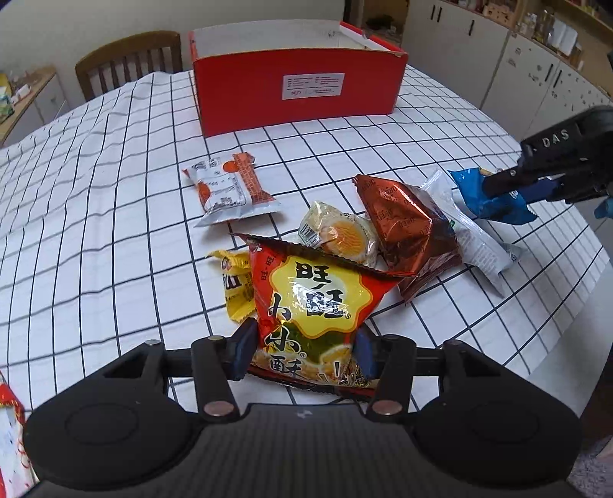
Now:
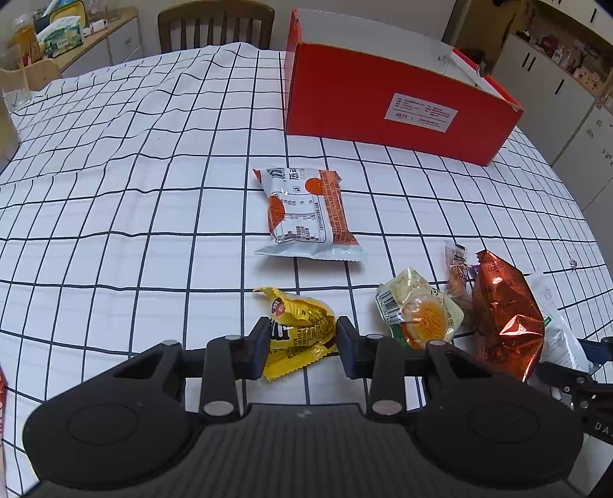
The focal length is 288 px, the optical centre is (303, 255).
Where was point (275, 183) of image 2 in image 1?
[199, 173]
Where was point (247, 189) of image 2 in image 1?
[182, 187]
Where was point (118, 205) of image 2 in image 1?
[83, 231]
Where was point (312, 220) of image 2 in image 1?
[232, 191]
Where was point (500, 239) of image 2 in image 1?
[414, 167]
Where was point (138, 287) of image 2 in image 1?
[113, 285]
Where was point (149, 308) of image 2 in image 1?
[125, 298]
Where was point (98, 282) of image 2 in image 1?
[81, 292]
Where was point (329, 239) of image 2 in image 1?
[248, 201]
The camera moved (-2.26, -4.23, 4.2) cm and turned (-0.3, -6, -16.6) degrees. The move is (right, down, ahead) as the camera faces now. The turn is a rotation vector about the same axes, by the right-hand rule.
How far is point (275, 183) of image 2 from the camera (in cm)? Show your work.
In image 1: (199, 173)
Lens distortion: too large to triangulate
Depth ≈ 20.4 cm
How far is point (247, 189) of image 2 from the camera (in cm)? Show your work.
In image 1: (182, 187)
Lens distortion: too large to triangulate
Depth ≈ 23.7 cm
